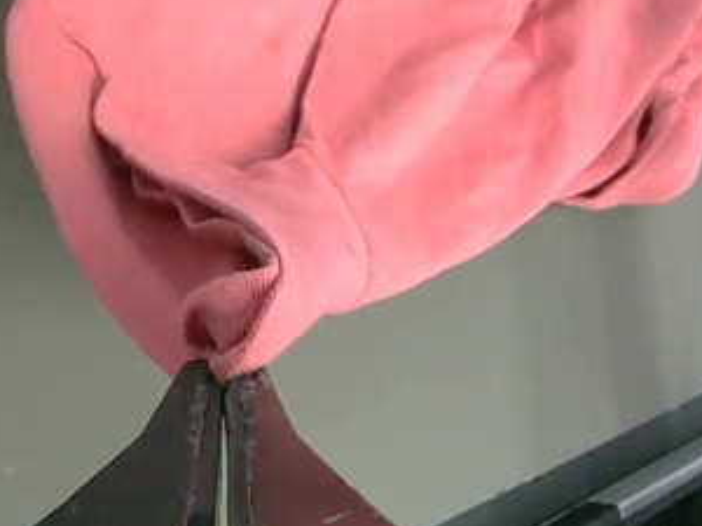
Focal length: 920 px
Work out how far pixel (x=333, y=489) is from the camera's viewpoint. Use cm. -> 9.3 cm
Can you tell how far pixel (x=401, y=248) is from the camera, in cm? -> 36.1 cm
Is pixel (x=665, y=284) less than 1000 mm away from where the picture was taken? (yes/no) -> yes
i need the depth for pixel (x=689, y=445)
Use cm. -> 63.5 cm
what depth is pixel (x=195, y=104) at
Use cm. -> 32.8 cm
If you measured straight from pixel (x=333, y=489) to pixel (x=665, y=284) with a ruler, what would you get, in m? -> 0.554 m
